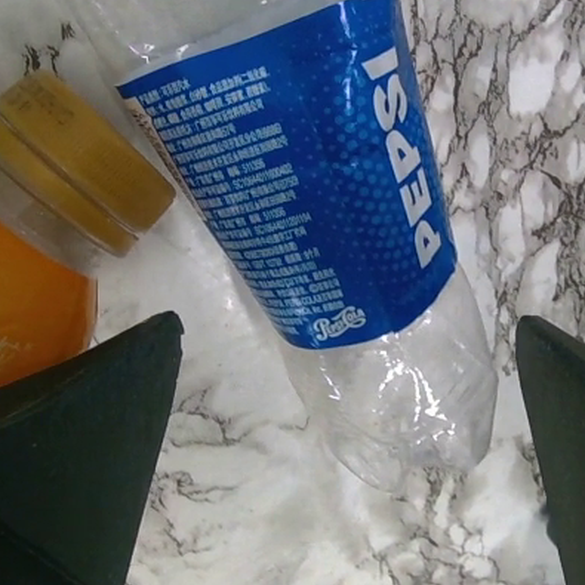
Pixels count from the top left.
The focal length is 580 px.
<question>Is the bottle at (8,221) sitting left or right of the fingertips?
[1] left
[2] right</question>
<answer>[1]</answer>
<question>How far away does the bottle at (8,221) sit from the point where this was shot?
[1] 10.8 cm
[2] 16.5 cm
[3] 25.1 cm</question>
<answer>[1]</answer>
